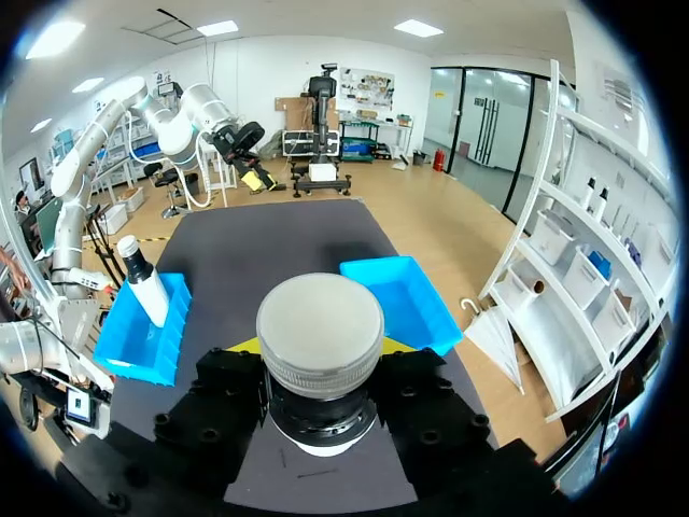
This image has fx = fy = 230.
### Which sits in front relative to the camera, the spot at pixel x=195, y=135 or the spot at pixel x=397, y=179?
spot at pixel x=195, y=135

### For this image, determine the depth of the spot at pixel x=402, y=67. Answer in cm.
341

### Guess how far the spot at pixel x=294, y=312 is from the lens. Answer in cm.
7

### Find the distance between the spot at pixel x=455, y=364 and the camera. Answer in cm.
34

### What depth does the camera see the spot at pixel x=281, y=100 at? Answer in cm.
335

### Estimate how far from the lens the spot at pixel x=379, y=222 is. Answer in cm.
228

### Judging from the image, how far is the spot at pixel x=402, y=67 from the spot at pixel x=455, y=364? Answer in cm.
523

